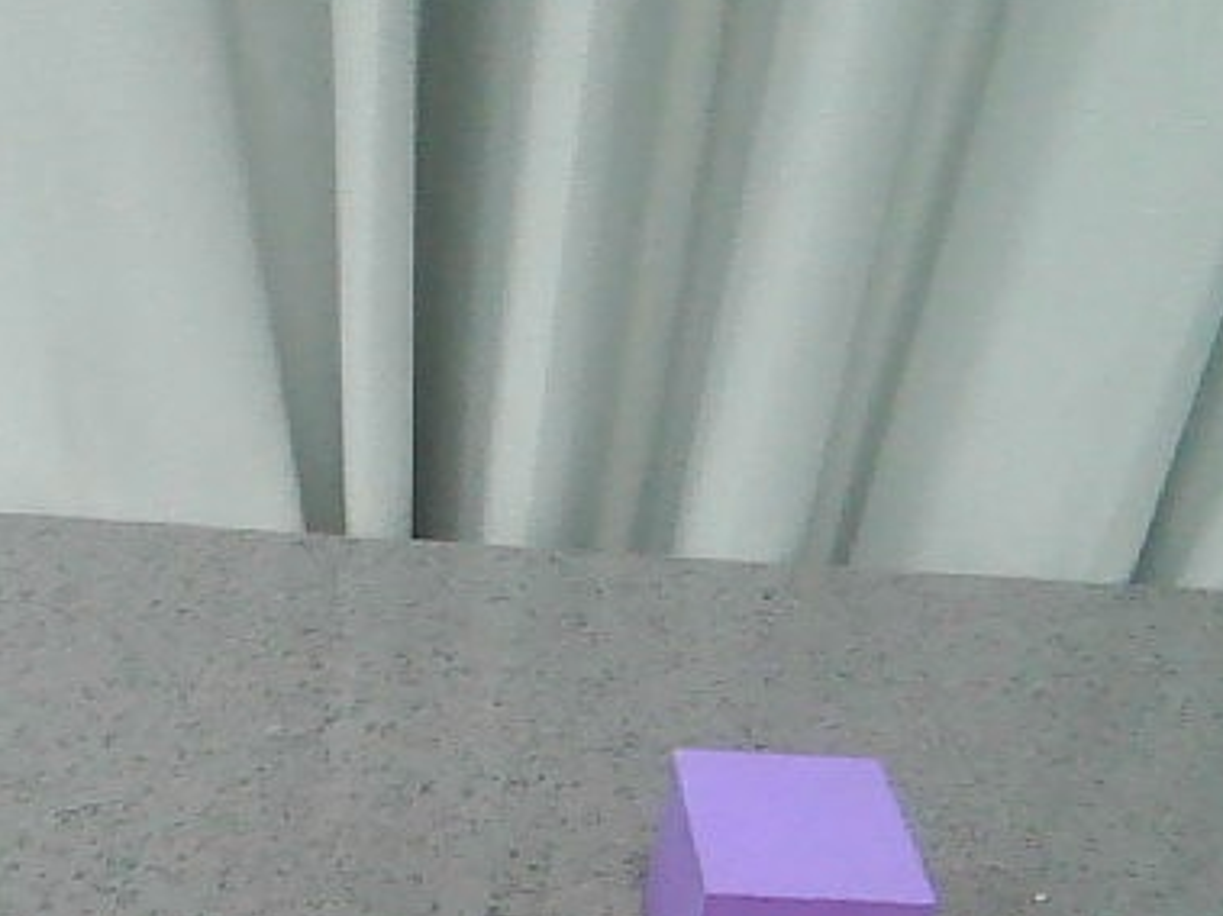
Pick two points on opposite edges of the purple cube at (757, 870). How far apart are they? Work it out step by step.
Actual span ≈ 7.6 cm
Opposite edges: (650, 915), (898, 812)
Apparent span = √((898 − 650)² + (915 − 812)²) = 269 px
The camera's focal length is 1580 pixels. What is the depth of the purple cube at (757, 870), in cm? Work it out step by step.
Distance = focal length × actual span ÷ apparent span = 1580 × 7.6 ÷ 269 = 44.6 cm
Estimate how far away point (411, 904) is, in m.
0.479
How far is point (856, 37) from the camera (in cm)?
54.6
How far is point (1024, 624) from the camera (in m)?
0.636
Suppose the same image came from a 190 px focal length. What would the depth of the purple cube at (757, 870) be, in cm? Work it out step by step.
Distance = focal length × actual span ÷ apparent span = 190 × 7.6 ÷ 269 = 5.4 cm
